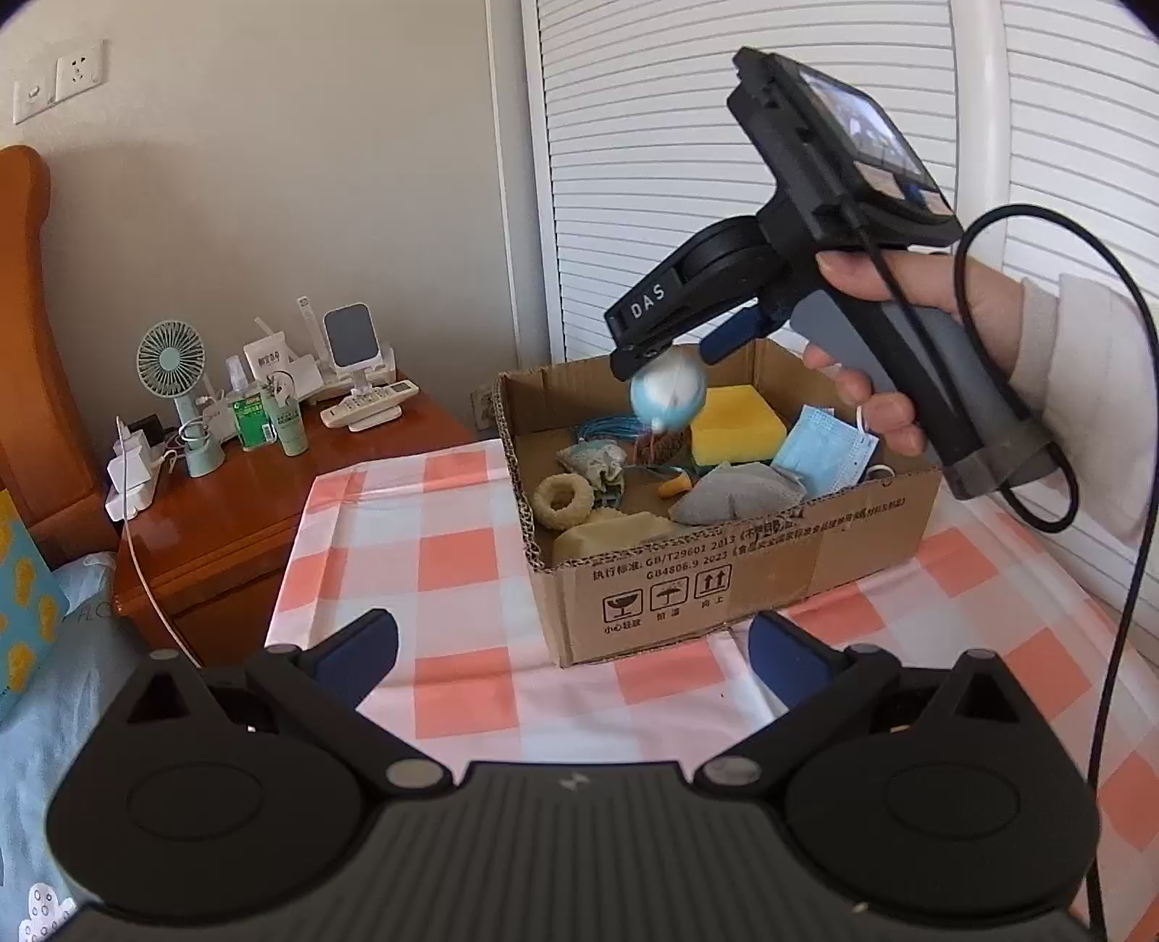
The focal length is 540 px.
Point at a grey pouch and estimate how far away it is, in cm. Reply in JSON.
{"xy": [738, 493], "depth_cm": 30.9}
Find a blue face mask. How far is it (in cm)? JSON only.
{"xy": [826, 452], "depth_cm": 31.8}
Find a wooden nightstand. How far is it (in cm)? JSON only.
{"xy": [289, 472], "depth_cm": 57.9}
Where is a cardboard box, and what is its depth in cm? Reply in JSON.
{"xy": [724, 572], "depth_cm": 25.9}
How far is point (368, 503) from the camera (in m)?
0.415
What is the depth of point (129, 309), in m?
0.589
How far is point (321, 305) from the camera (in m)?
0.794
